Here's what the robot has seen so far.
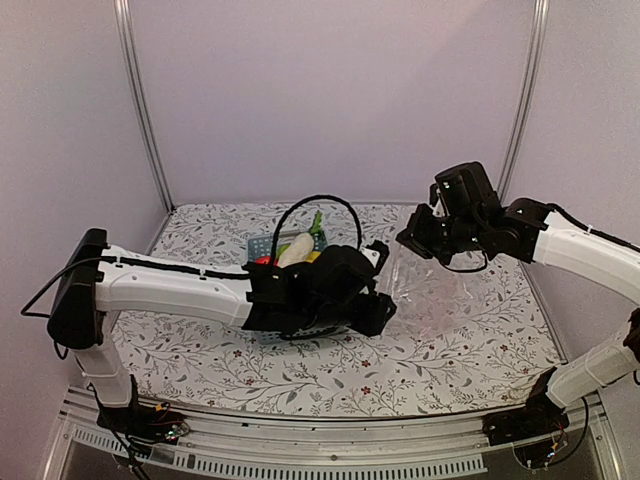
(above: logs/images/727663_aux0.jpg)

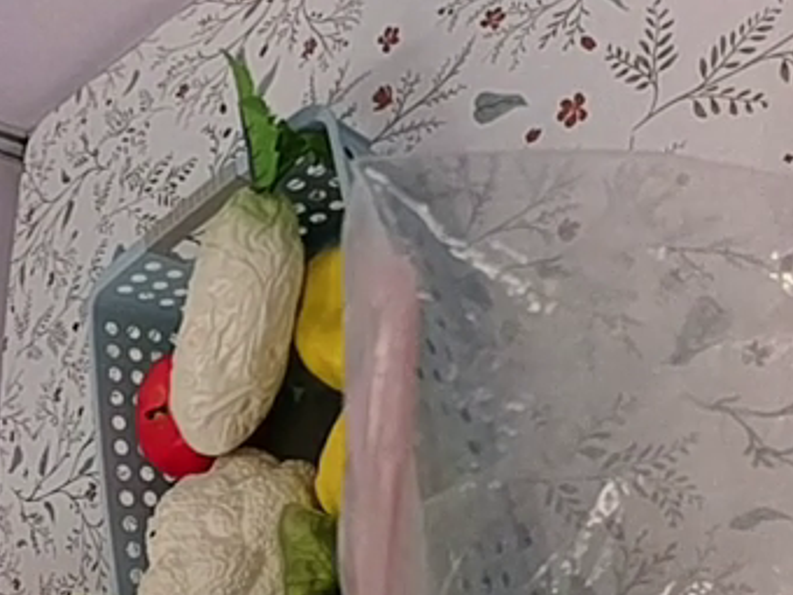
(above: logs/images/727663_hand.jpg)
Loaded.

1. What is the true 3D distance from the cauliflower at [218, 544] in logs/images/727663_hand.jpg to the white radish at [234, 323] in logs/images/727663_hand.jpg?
Roughly 4 inches.
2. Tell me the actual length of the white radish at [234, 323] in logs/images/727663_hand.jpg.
Roughly 5 inches.
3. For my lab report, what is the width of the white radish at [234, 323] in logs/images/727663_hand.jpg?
Roughly 2 inches.
